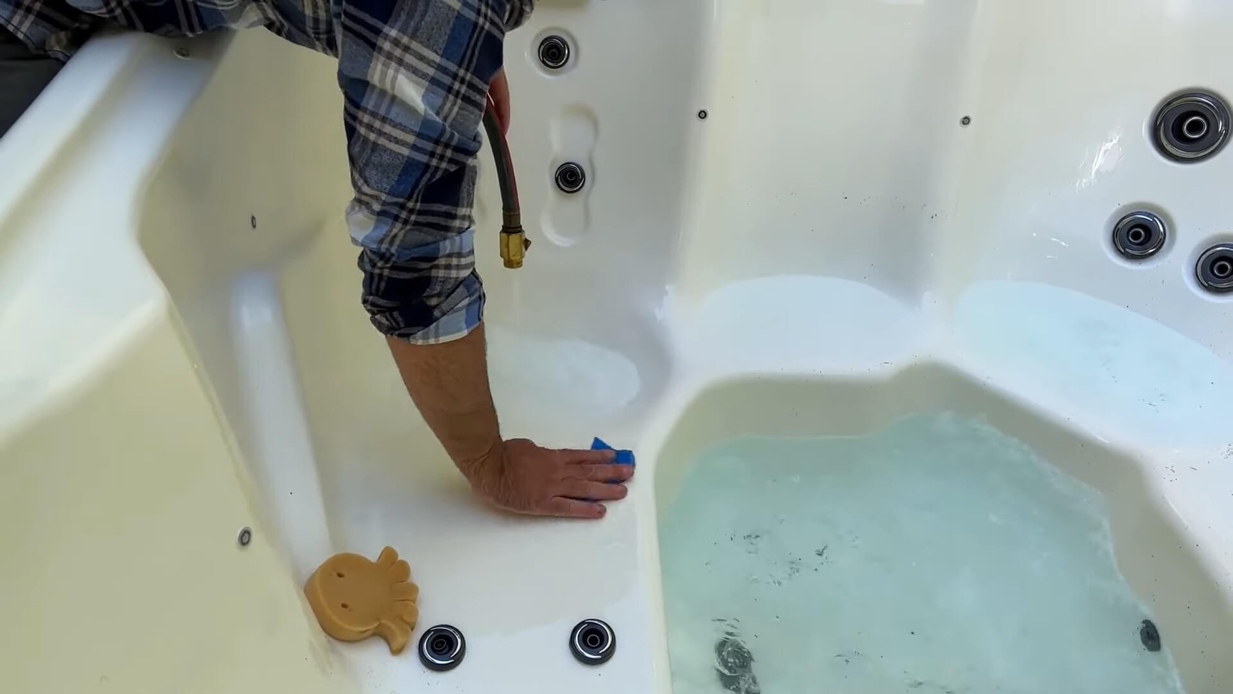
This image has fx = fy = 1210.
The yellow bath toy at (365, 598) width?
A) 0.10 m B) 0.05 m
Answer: A) 0.10 m
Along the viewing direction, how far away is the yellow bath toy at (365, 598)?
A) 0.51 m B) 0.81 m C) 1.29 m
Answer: C) 1.29 m
